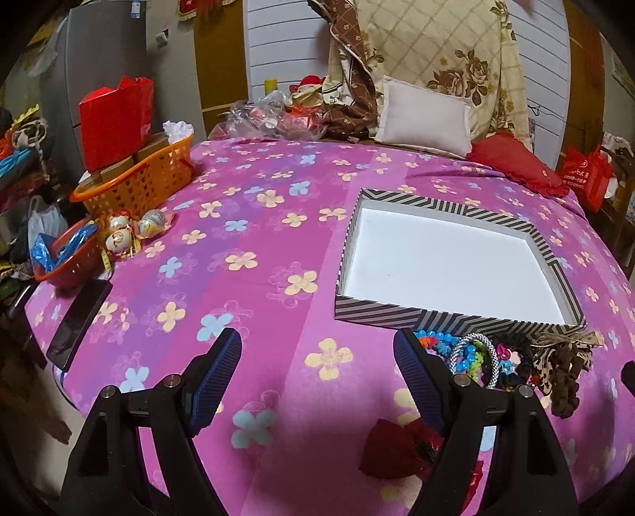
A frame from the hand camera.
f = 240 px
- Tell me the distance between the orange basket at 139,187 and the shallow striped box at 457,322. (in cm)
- Straight-line distance, the orange basket at 139,187 to the shallow striped box at 457,322: 55.4 centimetres.
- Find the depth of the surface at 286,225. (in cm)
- Looking through the camera, the surface at 286,225 is about 36.0 centimetres away.
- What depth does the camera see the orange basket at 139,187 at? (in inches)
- From the lens, the orange basket at 139,187 is about 14.6 inches away.
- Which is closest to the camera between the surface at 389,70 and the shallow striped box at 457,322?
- Between the surface at 389,70 and the shallow striped box at 457,322, the one that comes first in depth is the shallow striped box at 457,322.
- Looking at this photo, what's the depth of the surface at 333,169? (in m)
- From where the picture was taken, the surface at 333,169 is about 0.530 metres away.
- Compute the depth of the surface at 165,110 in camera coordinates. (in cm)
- Looking through the camera, the surface at 165,110 is about 114.2 centimetres away.
